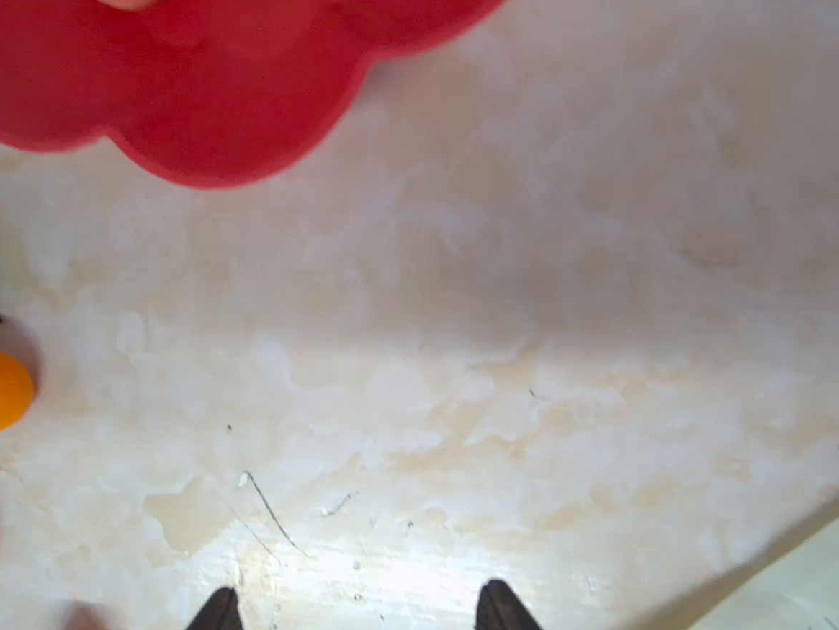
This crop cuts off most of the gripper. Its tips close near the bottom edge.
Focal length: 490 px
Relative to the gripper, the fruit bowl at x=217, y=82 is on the left.
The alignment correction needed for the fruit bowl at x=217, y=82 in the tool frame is 5.3 cm left and 8.4 cm up.
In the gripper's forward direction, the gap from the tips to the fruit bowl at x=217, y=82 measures 14.8 cm.
